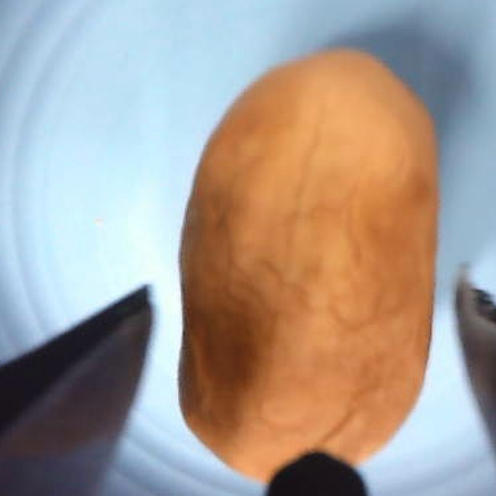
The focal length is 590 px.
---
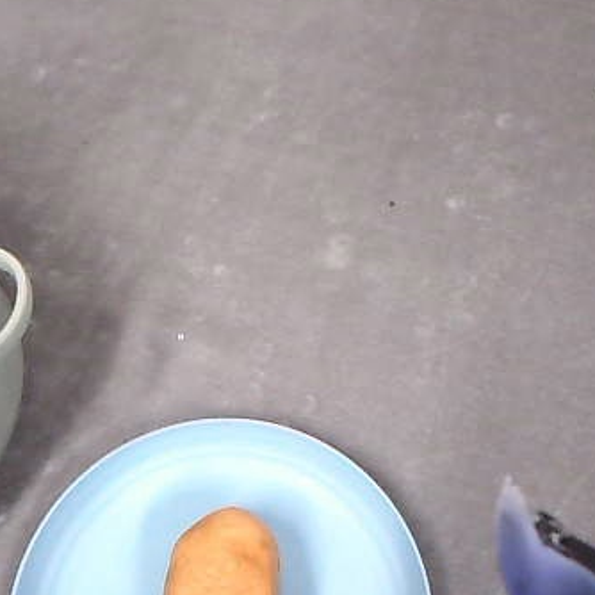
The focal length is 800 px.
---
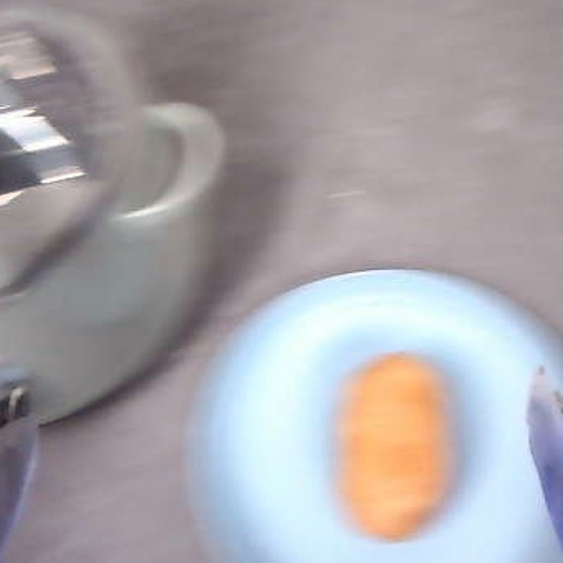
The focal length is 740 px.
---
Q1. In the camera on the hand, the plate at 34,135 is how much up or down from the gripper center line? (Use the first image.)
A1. Up by 2.8 cm

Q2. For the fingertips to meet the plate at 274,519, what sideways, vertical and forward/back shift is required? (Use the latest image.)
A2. Left by 0.6 cm, down by 18.8 cm and forward by 19.5 cm

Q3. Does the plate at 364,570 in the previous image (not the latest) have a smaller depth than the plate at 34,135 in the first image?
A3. No

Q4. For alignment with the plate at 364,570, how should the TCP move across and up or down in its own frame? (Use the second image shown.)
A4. Right by 6.5 cm and down by 16.5 cm

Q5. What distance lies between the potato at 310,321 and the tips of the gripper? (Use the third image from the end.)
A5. Approximately 3.0 cm

